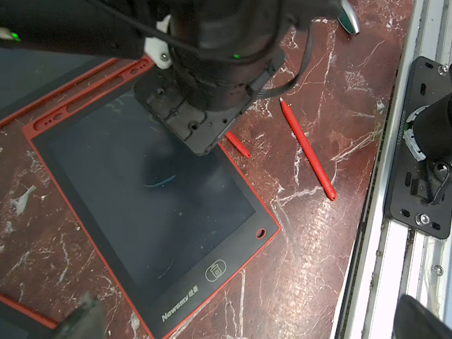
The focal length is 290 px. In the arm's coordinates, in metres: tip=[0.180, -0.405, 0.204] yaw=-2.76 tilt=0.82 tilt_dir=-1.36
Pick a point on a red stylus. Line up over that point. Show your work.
Red stylus: at (285, 107)
Where the gripper would land: (213, 270)
Offset right in the image ≈ 0.075 m
Offset up in the image ≈ 0.158 m
Image right, in the arm's axes = (cos(yaw), sin(yaw)) = (cos(-2.76), sin(-2.76)) = (-0.928, -0.372)
Image up, in the arm's axes = (-sin(yaw), cos(yaw)) = (0.372, -0.928)
Move = offset right × image right + offset up × image up = 0.075 × (-0.928, -0.372) + 0.158 × (0.372, -0.928) = (-0.011, -0.175) m
Target = tip + move = (0.180, -0.405) + (-0.011, -0.175) = (0.169, -0.580) m
Distance to move = √((-0.011)² + (-0.175)²) = 0.175 m
Lined up to begin with (within 0.02 m)? 0.175 ≥ 0.02, so no
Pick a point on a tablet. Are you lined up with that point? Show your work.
Tablet: at (177, 222)
Where the gripper would land: (213, 270)
Offset right in the image ≈ -0.034 m
Offset up in the image ≈ 0.041 m
Image right, in the arm's axes = (cos(yaw), sin(yaw)) = (cos(-2.76), sin(-2.76)) = (-0.928, -0.372)
Image up, in the arm's axes = (-sin(yaw), cos(yaw)) = (0.372, -0.928)
Move = offset right × image right + offset up × image up = -0.034 × (-0.928, -0.372) + 0.041 × (0.372, -0.928) = (0.047, -0.025) m
Target = tip + move = (0.180, -0.405) + (0.047, -0.025) = (0.227, -0.430) m
Distance to move = √(0.047² + (-0.025)²) = 0.053 m
Lined up (within 0.02 m)? 0.053 ≥ 0.02, so no
